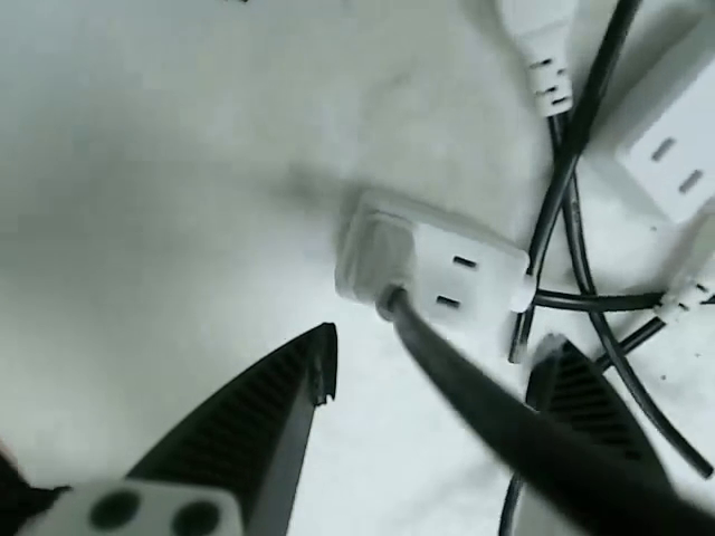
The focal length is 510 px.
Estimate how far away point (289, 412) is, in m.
0.099
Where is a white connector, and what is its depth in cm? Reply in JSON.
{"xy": [537, 25], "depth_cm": 13.1}
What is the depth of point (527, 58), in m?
0.134
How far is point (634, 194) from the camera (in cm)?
14.3
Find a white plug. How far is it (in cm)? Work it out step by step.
Position in the image: (463, 274)
Opposite edges: (345, 238), (532, 300)
Apparent size = √((532 − 345)² + (300 − 238)²) = 197 px
True size ≈ 5.8 cm
Depth = focal length × true size ÷ apparent size = 510 × 5.8 ÷ 197 = 15.0 cm
